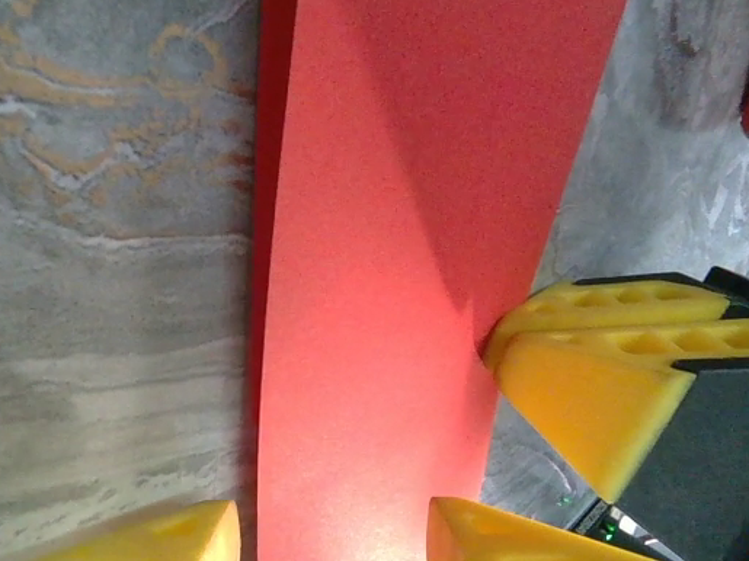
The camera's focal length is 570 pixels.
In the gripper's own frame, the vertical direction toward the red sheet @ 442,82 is up.
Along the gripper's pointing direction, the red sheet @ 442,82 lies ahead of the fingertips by 3.3cm.
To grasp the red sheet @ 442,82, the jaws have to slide right.
